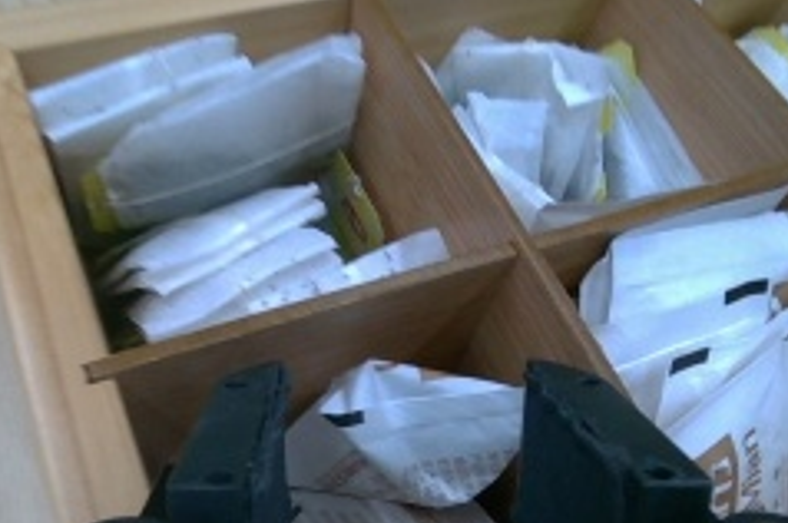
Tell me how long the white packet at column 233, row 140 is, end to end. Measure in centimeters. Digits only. 5.6
